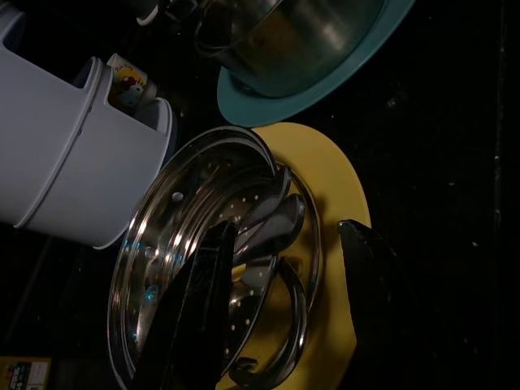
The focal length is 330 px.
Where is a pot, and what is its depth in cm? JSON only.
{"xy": [279, 45], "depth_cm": 23.0}
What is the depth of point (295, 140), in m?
0.231
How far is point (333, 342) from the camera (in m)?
0.154
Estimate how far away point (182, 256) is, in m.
0.267
